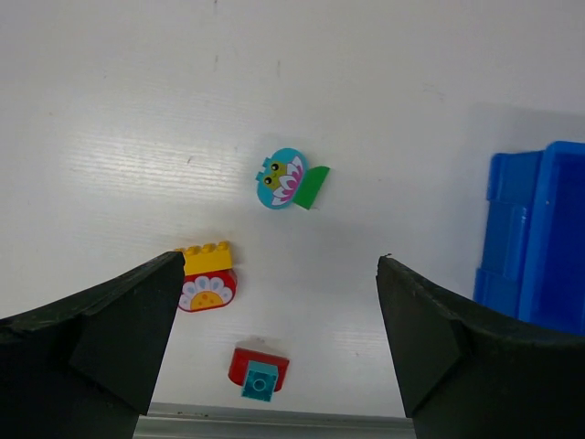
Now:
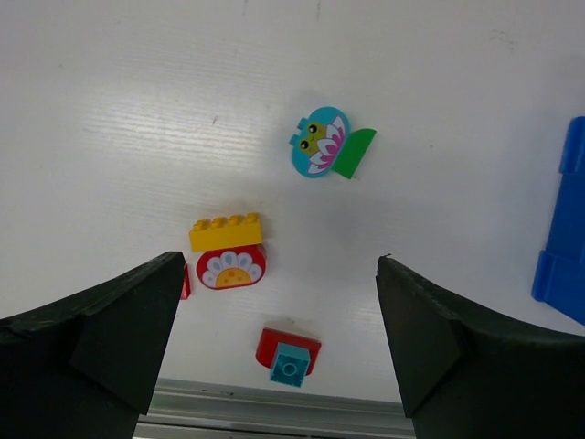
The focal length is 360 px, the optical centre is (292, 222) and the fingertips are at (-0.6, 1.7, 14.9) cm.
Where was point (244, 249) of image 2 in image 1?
[216, 273]
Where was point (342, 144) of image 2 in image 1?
[300, 179]
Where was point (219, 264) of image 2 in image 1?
[194, 288]
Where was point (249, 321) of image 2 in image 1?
[221, 341]
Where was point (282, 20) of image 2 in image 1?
[248, 76]
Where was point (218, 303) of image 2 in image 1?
[192, 324]
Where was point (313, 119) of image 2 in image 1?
[276, 158]
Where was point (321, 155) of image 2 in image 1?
[282, 189]
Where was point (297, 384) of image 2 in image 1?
[267, 399]
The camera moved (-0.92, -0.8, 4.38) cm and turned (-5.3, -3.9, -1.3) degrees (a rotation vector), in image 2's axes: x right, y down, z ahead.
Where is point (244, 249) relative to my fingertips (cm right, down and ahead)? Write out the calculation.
Match in image 1: (216, 273)
Lens distortion: small
Corrected for the turn = (216, 273) rotated by (5.3, 3.9, 1.3) degrees = (241, 238)
Parallax in y = 238 − 249 = -11 px
Pixels from centre = 238 − 222 = 16 px
Depth = (focal length × move down − pixels from centre × move ahead) / parallax = (360 × (-0.8) − 16 × 4.38) / (-11) = (-288 − 70.08) / (-11) = -358.08 / (-11) = 32.6 cm
Right of the camera = (x − centre x) × depth / focal length = (244 − 292) × 32.6 / 360 = -4.3 cm
Down from the camera = (y − centre y) × depth / focal length = (249 − 222) × 32.6 / 360 = 2.4 cm
From the fingertips = (right, down, depth) − fingertips = (-4.3, 2.4, 32.6) − (-0.6, 1.7, 14.9) = (-3.7, 0.7, 17.7) cm
Would closing now pinch that exact spot? no
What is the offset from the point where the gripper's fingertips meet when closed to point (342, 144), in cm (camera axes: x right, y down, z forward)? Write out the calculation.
Match in image 1: (300, 179)
Lens distortion: small
Corrected for the turn = (300, 179) rotated by (5.3, 3.9, 1.3) degrees = (326, 145)
Parallax in x = 326 − 342 = -16 px
Pixels from centre = 326 − 292 = 34 px
Depth = (focal length × move right − pixels from centre × move ahead) / parallax = (360 × (-0.92) − 34 × 4.38) / (-16) = (-331.2 − 148.92) / (-16) = -480.12 / (-16) = 30.0 cm
Right of the camera = (x − centre x) × depth / focal length = (342 − 292) × 30.0 / 360 = 4.2 cm
Down from the camera = (y − centre y) × depth / focal length = (144 − 222) × 30.0 / 360 = -6.5 cm
From the fingertips = (right, down, depth) − fingertips = (4.2, -6.5, 30.0) − (-0.6, 1.7, 14.9) = (4.8, -8.2, 15.1) cm
Would closing now pinch that exact spot? no
